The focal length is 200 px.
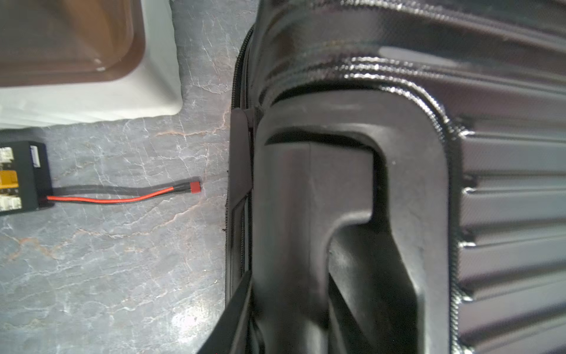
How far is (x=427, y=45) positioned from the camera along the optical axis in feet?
0.212

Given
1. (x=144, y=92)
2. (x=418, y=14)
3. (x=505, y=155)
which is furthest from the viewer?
(x=144, y=92)

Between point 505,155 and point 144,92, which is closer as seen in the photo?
point 505,155

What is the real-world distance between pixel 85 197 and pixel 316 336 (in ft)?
0.923

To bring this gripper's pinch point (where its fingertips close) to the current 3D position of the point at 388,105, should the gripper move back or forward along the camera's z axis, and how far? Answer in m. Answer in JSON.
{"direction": "back", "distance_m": 0.032}

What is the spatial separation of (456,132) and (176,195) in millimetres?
264

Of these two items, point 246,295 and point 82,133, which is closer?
point 246,295

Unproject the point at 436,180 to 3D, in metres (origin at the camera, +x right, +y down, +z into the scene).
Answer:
(0.053, 0.003, 0.069)

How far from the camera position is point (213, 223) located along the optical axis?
255 millimetres

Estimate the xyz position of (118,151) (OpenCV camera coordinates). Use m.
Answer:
(-0.192, -0.023, 0.229)

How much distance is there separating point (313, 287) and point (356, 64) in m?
0.068

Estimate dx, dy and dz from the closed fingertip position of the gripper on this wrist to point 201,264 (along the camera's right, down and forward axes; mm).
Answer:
(-106, 59, 157)

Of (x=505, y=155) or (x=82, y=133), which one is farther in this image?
(x=82, y=133)

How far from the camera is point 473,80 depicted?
2.77 inches

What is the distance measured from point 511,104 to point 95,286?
14.51 inches

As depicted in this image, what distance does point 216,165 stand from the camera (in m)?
0.256

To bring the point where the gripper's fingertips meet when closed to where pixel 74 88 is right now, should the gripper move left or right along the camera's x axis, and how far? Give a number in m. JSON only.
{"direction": "left", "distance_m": 0.128}

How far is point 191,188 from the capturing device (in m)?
0.242

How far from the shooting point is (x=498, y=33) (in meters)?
0.069

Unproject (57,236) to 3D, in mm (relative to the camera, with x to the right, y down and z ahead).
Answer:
(-248, 65, 216)

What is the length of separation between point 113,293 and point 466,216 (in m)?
0.331

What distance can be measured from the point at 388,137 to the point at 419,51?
0.092 feet

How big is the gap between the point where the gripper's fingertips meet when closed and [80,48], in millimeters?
153

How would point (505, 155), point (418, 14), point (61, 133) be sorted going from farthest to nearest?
point (61, 133) > point (505, 155) > point (418, 14)

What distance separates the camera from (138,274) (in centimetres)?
23.5

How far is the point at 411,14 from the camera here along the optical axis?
0.062 meters

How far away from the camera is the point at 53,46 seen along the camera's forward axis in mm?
99
